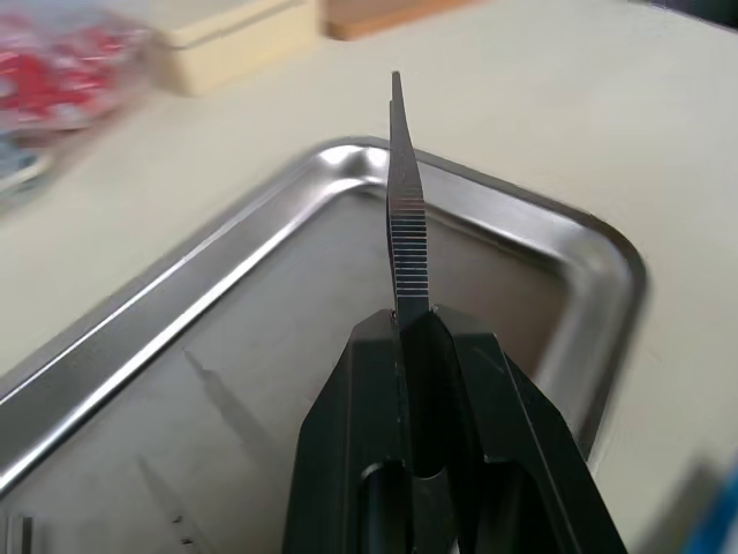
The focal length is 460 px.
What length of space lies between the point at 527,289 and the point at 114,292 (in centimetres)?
21.6

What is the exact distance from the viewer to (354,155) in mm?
296

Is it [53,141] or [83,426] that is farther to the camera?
[53,141]

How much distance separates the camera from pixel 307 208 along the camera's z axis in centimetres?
27.6

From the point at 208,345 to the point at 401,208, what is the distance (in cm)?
15.7

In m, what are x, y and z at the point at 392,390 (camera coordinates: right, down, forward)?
(0.004, 0.017, 0.067)

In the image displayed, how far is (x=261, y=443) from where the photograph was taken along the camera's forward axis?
18.8cm

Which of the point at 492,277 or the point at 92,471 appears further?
the point at 492,277

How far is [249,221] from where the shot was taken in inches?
9.91

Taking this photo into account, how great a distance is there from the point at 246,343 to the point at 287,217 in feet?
0.266

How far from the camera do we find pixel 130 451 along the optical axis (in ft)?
0.613

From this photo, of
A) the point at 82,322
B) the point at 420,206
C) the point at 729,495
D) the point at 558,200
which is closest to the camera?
the point at 420,206

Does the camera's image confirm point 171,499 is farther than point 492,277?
No

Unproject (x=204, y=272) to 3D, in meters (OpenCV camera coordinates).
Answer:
(-0.084, -0.001, 0.232)

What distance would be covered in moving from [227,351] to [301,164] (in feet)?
0.434

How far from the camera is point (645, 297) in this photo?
213 millimetres

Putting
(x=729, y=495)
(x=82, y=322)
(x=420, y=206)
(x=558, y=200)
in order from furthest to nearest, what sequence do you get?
1. (x=558, y=200)
2. (x=82, y=322)
3. (x=729, y=495)
4. (x=420, y=206)

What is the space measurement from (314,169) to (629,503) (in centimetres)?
23.2

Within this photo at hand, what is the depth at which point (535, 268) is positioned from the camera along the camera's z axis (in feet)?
0.820

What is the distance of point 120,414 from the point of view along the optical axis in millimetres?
197

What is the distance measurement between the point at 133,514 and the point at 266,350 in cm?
8.4

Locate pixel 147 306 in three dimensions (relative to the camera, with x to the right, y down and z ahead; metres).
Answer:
(-0.105, 0.015, 0.215)

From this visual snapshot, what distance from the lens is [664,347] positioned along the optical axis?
209 millimetres
